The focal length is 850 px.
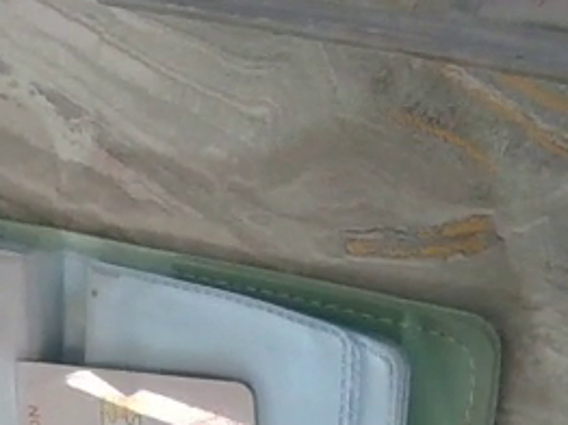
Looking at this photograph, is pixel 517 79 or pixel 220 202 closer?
pixel 517 79

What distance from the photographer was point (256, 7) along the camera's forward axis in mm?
143

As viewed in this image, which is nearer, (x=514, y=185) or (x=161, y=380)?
(x=514, y=185)

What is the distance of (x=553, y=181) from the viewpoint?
127 millimetres

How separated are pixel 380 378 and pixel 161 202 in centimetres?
5.1

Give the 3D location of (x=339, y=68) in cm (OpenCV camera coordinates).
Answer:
(0.8, -2.3, 13.9)

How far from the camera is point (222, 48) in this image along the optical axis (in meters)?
0.147

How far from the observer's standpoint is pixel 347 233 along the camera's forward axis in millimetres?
142

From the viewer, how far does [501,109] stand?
0.423 ft

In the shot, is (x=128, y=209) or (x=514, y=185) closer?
(x=514, y=185)

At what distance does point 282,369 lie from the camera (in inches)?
5.60

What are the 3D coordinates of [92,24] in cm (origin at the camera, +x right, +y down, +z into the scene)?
(-3.6, -3.5, 15.8)

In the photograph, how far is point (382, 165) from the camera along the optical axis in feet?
0.452

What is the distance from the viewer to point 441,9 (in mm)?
131

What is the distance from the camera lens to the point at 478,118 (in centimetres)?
13.1

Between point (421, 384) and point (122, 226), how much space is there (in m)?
0.062

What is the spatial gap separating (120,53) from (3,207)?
44 millimetres

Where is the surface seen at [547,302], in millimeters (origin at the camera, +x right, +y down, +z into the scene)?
(38, 13, 130)

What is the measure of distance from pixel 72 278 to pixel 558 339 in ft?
0.295

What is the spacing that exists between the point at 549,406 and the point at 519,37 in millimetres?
54

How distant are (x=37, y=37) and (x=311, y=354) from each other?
0.082m
